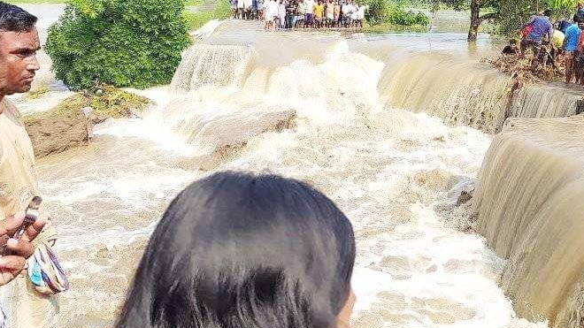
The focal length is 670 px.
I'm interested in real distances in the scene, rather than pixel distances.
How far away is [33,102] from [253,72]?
5.92 m

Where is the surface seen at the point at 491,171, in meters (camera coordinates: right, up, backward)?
(2.32, -0.08, -7.65)

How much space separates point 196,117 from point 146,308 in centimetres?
1308

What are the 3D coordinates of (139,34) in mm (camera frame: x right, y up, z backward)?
(-3843, 3261, -17220)

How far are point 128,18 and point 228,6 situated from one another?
20.4m

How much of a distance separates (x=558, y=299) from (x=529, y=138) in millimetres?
2710

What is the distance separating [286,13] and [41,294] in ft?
68.1

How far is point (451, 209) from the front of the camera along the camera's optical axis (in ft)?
28.5

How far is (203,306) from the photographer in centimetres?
98

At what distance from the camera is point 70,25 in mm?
17325

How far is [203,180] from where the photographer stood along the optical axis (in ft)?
3.57

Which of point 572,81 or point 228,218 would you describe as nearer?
point 228,218

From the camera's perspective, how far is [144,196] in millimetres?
10198

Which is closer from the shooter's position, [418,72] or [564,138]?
[564,138]

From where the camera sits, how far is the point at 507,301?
20.1 ft

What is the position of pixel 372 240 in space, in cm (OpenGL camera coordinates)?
(97, -92, -800)

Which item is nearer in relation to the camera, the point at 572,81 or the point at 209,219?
the point at 209,219

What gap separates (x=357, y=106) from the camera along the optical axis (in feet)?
46.8

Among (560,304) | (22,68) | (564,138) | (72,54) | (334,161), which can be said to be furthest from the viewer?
(72,54)

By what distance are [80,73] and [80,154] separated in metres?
5.24

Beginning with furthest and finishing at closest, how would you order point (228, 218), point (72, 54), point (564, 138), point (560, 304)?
point (72, 54)
point (564, 138)
point (560, 304)
point (228, 218)

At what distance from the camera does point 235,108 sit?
48.0 ft

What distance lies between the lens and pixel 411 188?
9460 mm
